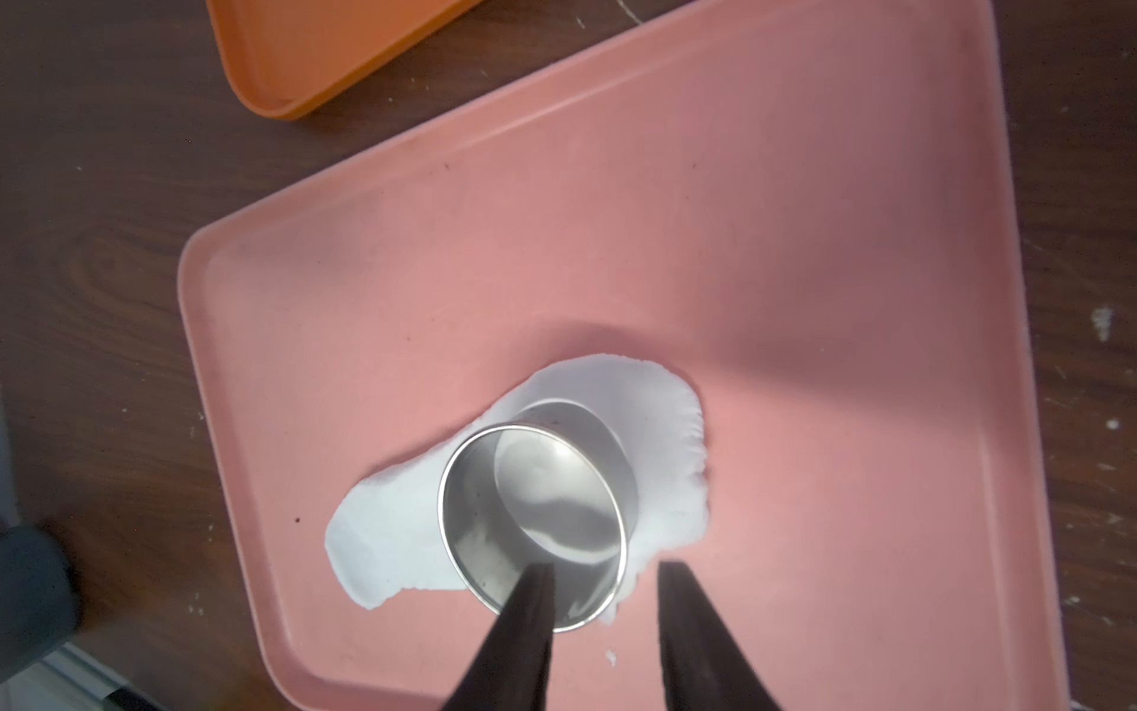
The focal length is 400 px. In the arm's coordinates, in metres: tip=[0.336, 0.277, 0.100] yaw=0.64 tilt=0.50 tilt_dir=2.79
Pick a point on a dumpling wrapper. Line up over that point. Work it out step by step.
Dumpling wrapper: pixel (666, 445)
Going straight down, the gripper lands at: (632, 474)
Gap right in the image ≈ 0.015 m
Gap up in the image ≈ 0.013 m
Image right, in the arm's axes = (cos(yaw), sin(yaw)) = (cos(0.64), sin(0.64)) = (0.802, 0.597)
Image up, in the arm's axes = (-sin(yaw), cos(yaw)) = (-0.597, 0.802)
Move = gap right × image right + gap up × image up = 0.015 × (0.802, 0.597) + 0.013 × (-0.597, 0.802) = (0.004, 0.019) m
New position = tip + move = (0.336, 0.277) + (0.004, 0.019) = (0.340, 0.296) m
Length of the move = √(0.004² + 0.019²) = 0.019 m
Lined up before moving (within 0.02 m)? 0.019 < 0.02, so yes
